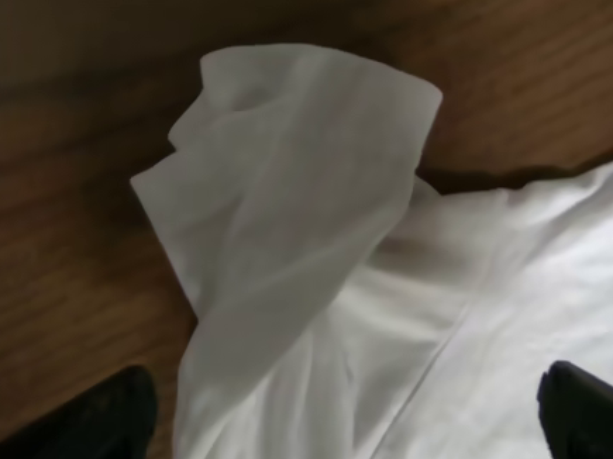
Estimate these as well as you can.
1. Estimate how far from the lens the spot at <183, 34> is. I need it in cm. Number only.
14
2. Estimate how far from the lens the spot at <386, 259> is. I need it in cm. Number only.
15
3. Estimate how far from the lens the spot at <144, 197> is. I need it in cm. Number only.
15
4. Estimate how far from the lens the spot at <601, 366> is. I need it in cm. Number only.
14
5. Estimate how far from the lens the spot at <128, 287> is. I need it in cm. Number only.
15
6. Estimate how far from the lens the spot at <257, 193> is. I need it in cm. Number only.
13
